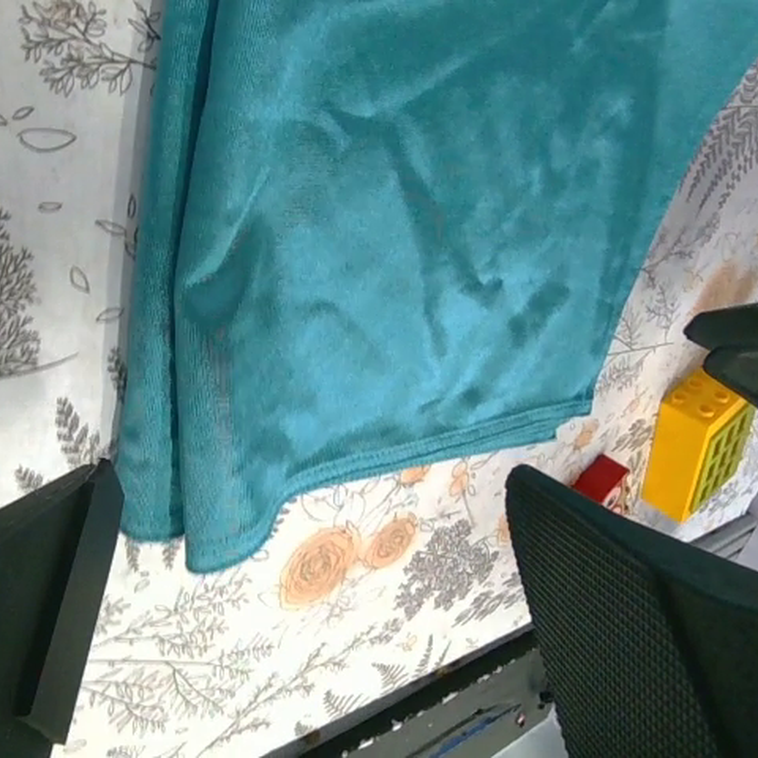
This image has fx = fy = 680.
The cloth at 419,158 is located 11 centimeters from the end effector's fingertips.
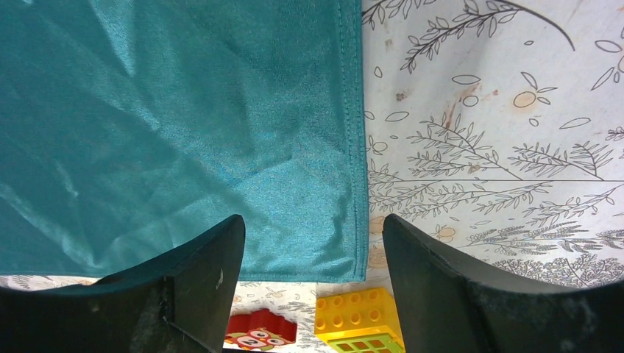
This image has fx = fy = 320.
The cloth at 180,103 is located 8 centimeters from the end effector's fingertips.
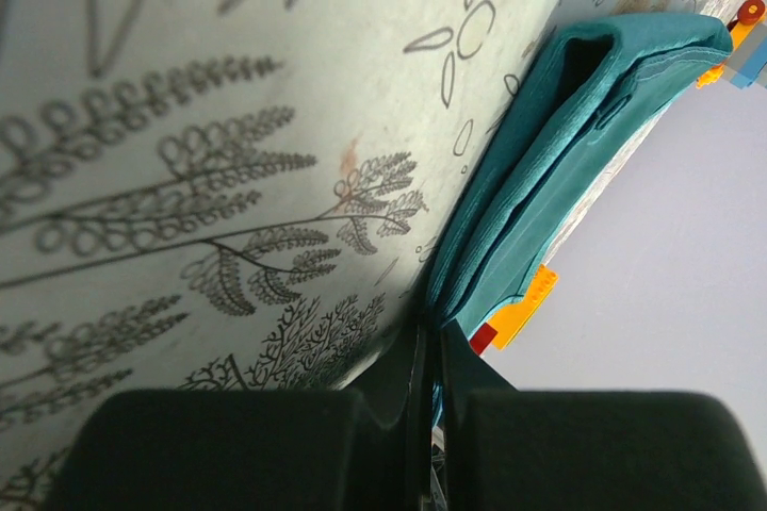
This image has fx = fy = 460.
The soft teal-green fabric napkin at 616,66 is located 9 centimeters from the end effector's fingertips.
